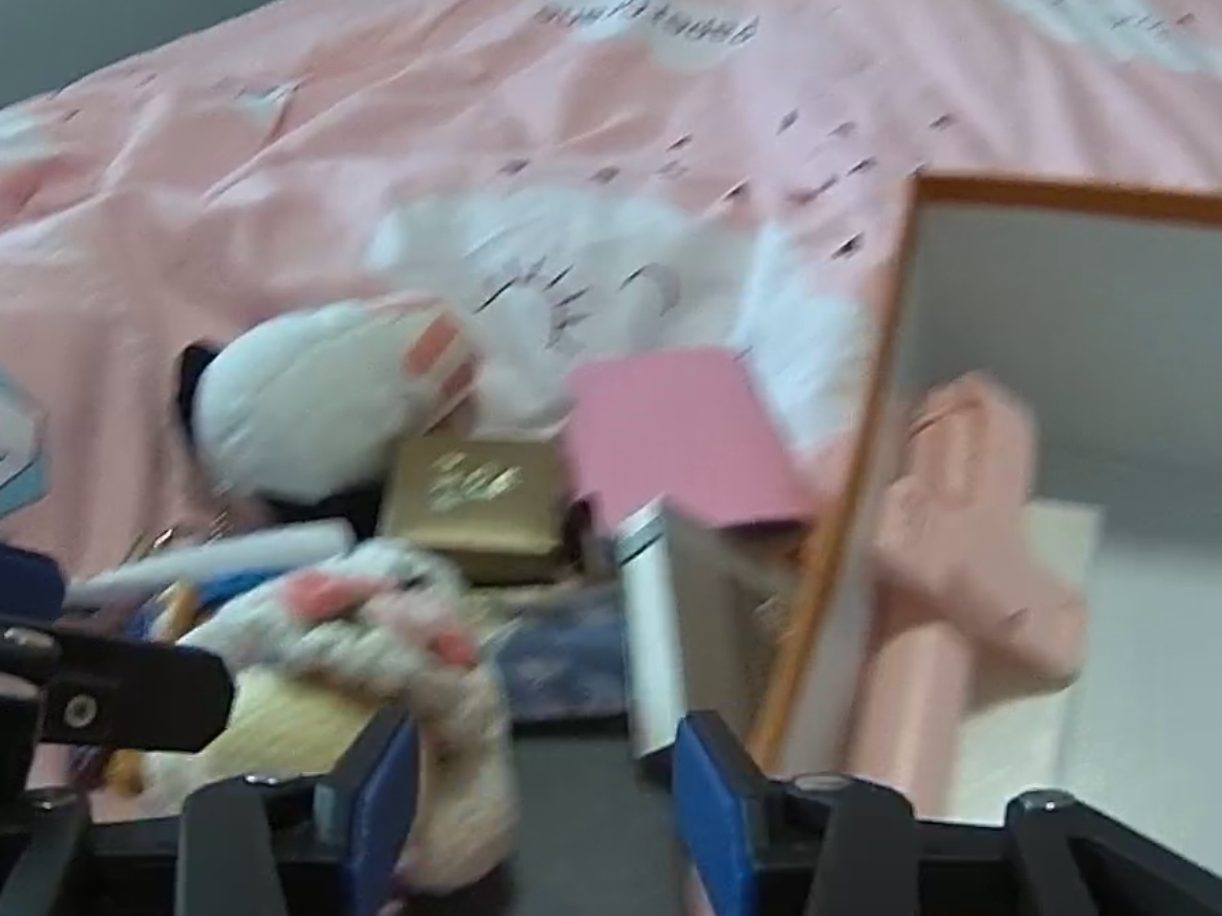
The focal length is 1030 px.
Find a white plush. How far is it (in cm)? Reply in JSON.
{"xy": [320, 417], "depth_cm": 36.3}
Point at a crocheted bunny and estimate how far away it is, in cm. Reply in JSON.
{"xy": [361, 621], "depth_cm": 21.4}
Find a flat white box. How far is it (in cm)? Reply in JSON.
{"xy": [1011, 750], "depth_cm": 25.4}
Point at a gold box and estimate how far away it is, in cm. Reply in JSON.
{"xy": [476, 491], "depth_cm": 35.3}
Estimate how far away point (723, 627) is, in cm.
29.7
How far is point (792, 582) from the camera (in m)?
0.339
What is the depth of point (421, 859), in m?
0.219
